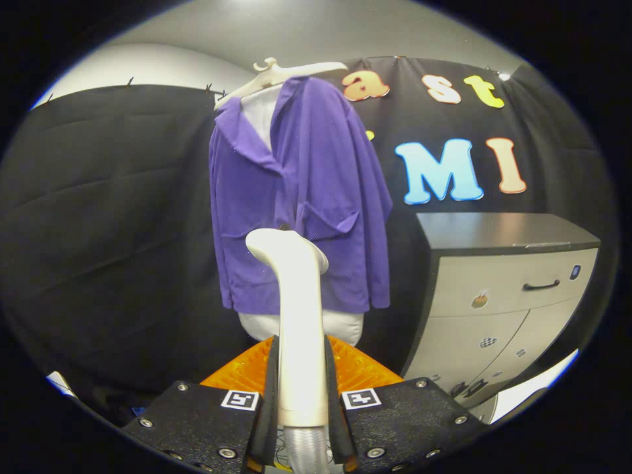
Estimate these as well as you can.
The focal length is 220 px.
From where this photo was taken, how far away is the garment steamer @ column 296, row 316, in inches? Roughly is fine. 5 inches
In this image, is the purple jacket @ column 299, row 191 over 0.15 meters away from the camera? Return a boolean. True
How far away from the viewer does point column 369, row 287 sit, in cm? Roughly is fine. 40 centimeters
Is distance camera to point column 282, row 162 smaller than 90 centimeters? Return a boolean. True
